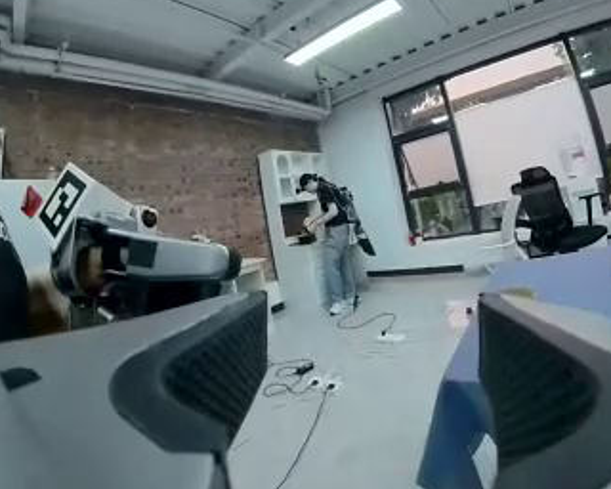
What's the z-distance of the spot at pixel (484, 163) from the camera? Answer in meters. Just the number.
3.05
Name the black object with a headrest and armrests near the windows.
An office chair
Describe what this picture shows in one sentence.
Seen between two dark gripper jaws, a person in a cap stands by a white shelving unit in a room with a brick wall, large windows, a black office chair, and cables on the floor.
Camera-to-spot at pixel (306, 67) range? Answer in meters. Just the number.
3.21
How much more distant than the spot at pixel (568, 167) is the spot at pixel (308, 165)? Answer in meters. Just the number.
1.77
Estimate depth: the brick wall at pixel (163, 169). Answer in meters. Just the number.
2.80
